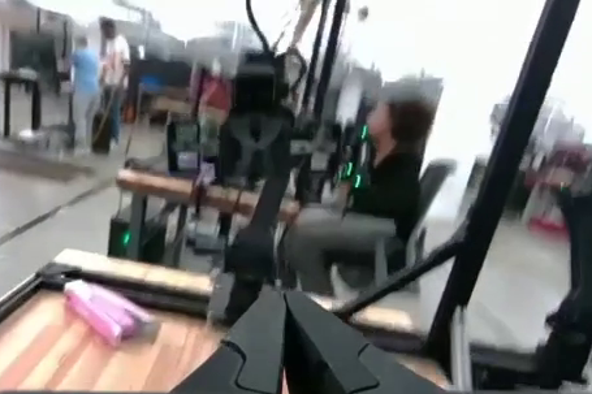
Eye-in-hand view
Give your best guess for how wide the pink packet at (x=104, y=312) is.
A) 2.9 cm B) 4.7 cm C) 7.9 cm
C

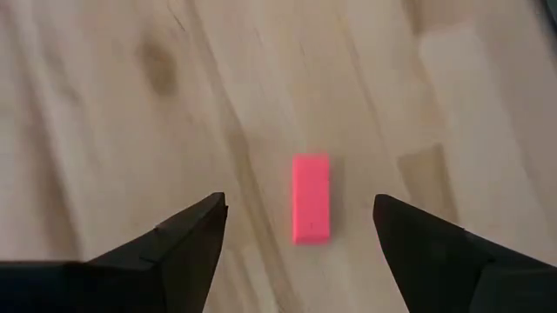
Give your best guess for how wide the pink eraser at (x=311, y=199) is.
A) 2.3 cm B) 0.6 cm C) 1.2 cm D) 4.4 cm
A

